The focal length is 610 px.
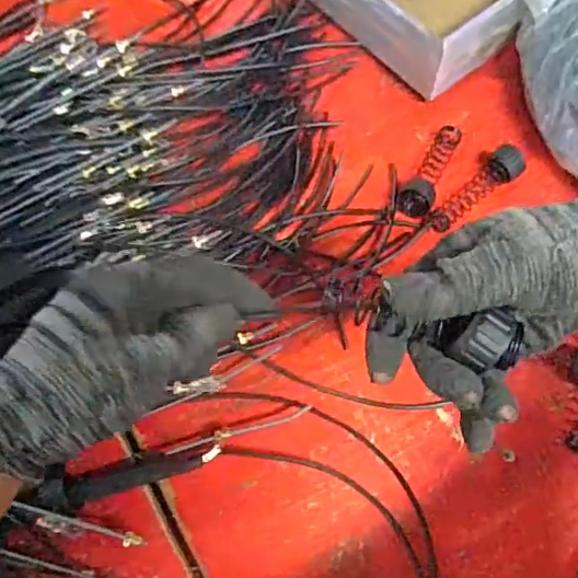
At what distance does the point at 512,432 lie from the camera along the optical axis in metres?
0.473

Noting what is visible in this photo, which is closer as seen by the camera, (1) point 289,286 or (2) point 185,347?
(2) point 185,347

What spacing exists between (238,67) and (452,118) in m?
0.210

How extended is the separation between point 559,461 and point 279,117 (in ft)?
1.294

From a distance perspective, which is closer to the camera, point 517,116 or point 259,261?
point 259,261

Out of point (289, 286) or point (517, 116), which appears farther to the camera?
point (517, 116)

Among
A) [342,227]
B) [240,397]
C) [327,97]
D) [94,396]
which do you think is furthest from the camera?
[327,97]

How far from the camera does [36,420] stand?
0.244 meters

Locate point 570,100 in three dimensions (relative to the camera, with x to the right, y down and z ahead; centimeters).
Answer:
(24.2, -16.0, 51.8)

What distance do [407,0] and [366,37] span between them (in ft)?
0.316

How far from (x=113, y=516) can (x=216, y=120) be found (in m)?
0.349

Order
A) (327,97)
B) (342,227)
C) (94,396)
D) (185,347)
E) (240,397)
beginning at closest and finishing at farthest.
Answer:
1. (94,396)
2. (185,347)
3. (240,397)
4. (342,227)
5. (327,97)

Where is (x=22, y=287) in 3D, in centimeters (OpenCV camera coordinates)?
(-20.5, 0.1, 50.3)

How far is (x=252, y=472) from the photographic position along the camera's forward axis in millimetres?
472

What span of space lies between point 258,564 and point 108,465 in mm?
137

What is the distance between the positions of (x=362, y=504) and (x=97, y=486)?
20.1 centimetres

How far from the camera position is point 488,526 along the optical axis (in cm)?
44.4

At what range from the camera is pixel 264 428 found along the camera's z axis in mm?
482

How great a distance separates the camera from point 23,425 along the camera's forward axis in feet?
0.799

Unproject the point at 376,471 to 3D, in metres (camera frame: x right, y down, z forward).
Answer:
(0.069, 0.144, 0.467)

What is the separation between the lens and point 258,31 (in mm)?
632

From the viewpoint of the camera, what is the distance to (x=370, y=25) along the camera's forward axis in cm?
59.6

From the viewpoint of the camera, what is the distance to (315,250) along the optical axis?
54.0 centimetres
